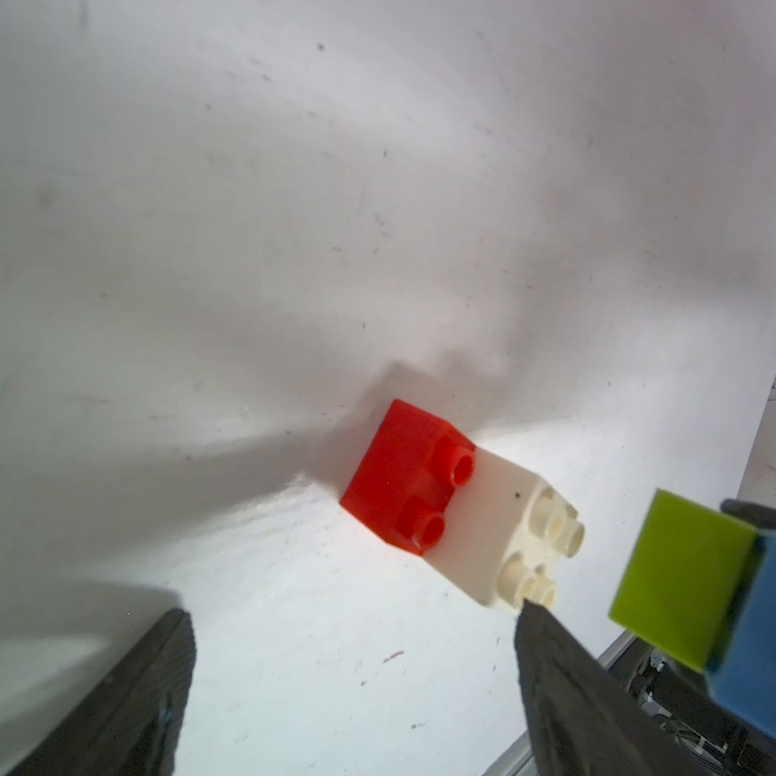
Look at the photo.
Measured against the claw, the lime-green brick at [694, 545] lies right.
From the wrist cam's viewpoint, getting the tool on the lime-green brick means going up.
